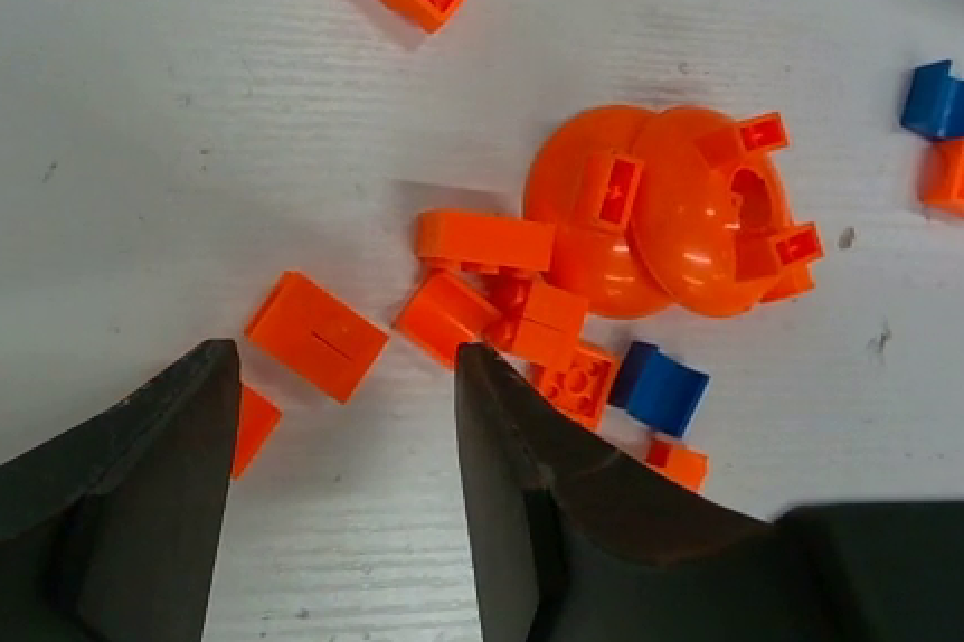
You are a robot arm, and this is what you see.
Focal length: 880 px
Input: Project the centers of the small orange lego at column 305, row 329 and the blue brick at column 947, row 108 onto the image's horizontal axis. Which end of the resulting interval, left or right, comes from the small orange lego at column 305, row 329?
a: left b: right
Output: a
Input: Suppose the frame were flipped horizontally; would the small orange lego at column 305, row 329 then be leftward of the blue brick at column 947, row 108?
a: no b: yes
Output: a
